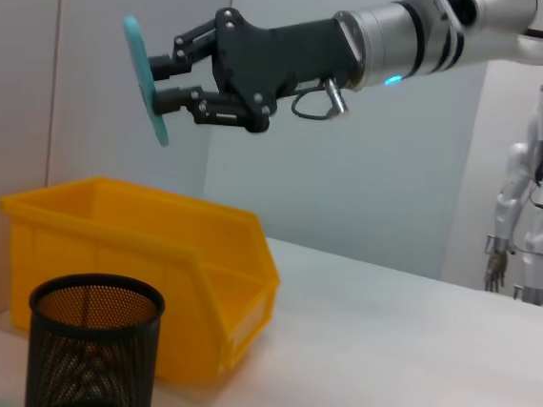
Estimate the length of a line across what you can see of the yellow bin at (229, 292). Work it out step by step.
True span ~ 23.8 cm
Edges: (10, 248), (270, 311)
Apparent span = sqrt((270 - 10)**2 + (311 - 248)**2) = 268 px
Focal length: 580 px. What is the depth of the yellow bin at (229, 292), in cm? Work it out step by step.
Distance = focal length * true span / apparent span = 580 * 23.8 / 268 = 51.5 cm
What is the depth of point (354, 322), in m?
0.64
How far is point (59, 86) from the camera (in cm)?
55.8
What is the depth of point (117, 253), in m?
0.46
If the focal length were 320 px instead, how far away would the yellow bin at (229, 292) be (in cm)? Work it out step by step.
Distance = focal length * true span / apparent span = 320 * 23.8 / 268 = 28.4 cm
